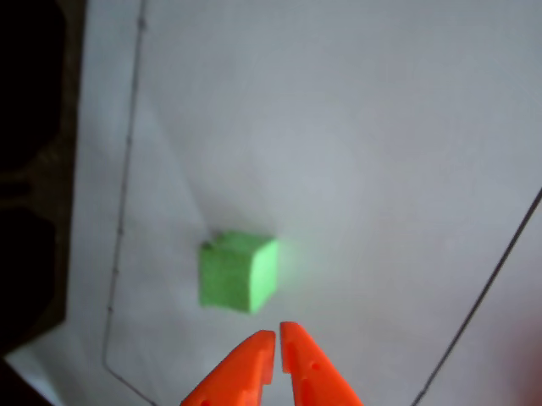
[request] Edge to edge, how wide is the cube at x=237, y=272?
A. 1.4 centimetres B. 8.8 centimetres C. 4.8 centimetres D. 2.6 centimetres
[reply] C
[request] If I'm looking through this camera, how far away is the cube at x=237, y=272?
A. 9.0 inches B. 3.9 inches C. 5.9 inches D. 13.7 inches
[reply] C
